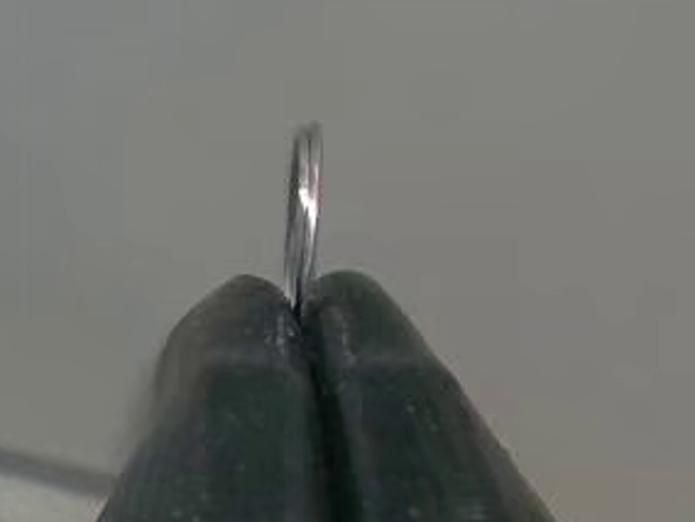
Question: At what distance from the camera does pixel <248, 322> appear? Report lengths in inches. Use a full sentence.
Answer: Pixel <248, 322> sits 3.3 inches from the camera.

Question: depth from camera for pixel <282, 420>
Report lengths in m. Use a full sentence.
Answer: The z-distance from the camera to pixel <282, 420> is 0.070 metres.

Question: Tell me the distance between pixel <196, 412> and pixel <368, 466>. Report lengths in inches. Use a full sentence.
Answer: From pixel <196, 412> to pixel <368, 466> it is 0.5 inches.

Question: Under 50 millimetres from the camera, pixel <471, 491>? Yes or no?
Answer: No

